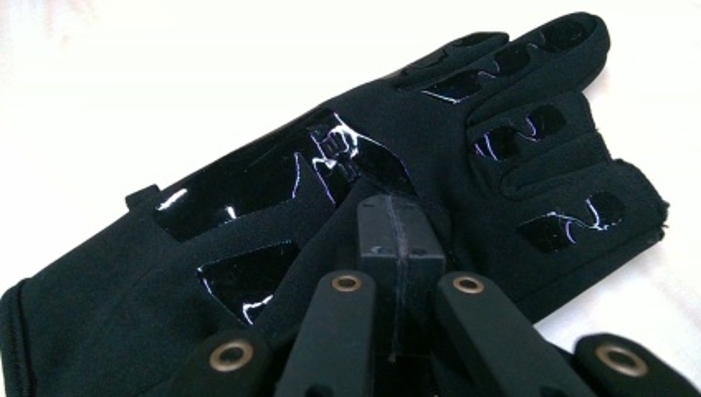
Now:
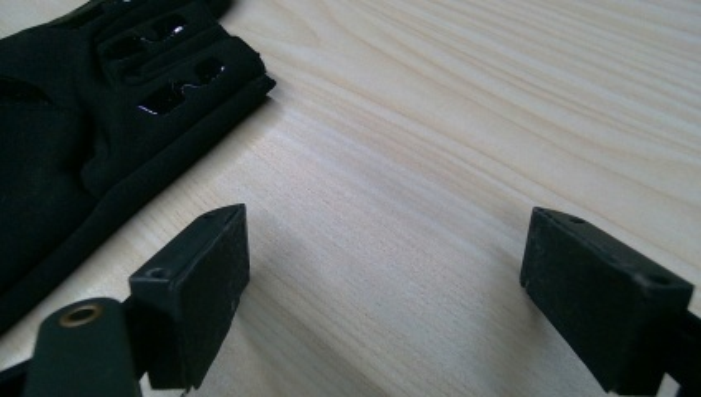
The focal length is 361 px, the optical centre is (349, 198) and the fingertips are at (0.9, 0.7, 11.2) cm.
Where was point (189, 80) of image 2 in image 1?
[579, 215]
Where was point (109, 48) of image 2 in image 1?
[485, 138]
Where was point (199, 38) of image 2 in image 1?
[578, 146]
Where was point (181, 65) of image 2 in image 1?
[566, 187]
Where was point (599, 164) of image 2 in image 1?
out of view
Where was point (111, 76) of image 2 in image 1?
[482, 176]
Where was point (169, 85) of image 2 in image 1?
[555, 215]
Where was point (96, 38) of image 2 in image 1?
[469, 119]
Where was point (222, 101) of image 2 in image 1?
[608, 253]
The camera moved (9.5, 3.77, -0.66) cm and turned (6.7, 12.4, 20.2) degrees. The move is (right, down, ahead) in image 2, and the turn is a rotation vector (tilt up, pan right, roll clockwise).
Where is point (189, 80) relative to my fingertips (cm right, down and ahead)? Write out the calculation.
Match in image 1: (579, 215)
Lens distortion: small
Corrected for the turn = (579, 215) rotated by (-6.7, -12.4, -20.2) degrees = (482, 193)
Shift in x = 482 - 189 = 293 px
Pixels from centre = 482 - 349 = 133 px
Depth = (focal length × move right - pixels from centre × move ahead) / shift = (361 × 9.5 - 133 × (-0.66)) / 293 = (3429.5 - (-87.78)) / 293 = 3517.28 / 293 = 12.0 cm
Right of the camera = (x - centre x) × depth / focal length = (189 - 349) × 12.0 / 361 = -5.3 cm
Down from the camera = (y - centre y) × depth / focal length = (80 - 198) × 12.0 / 361 = -3.9 cm
From the fingertips = (right, down, depth) - fingertips = (-5.3, -3.9, 12.0) - (0.9, 0.7, 11.2) = (-6.2, -4.6, 0.8) cm
Between the fingers? no
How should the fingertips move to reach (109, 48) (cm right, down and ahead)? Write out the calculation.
Match in image 1: (485, 138)
Lens distortion: small
Corrected for the turn = (485, 138) rotated by (-6.7, -12.4, -20.2) degrees = (382, 155)
Shift in x = 382 - 109 = 273 px
Pixels from centre = 382 - 349 = 33 px
Depth = (focal length × move right - pixels from centre × move ahead) / shift = (361 × 9.5 - 33 × (-0.66)) / 273 = (3429.5 - (-21.78)) / 273 = 3451.28 / 273 = 12.6 cm
Right of the camera = (x - centre x) × depth / focal length = (109 - 349) × 12.6 / 361 = -8.4 cm
Down from the camera = (y - centre y) × depth / focal length = (48 - 198) × 12.6 / 361 = -5.2 cm
From the fingertips = (right, down, depth) - fingertips = (-8.4, -5.2, 12.6) - (0.9, 0.7, 11.2) = (-9.3, -5.9, 1.4) cm
Between the fingers? no
